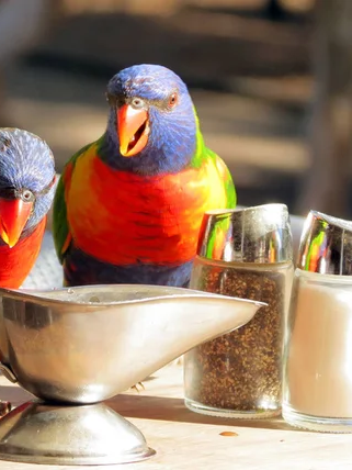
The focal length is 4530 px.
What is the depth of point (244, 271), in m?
2.112
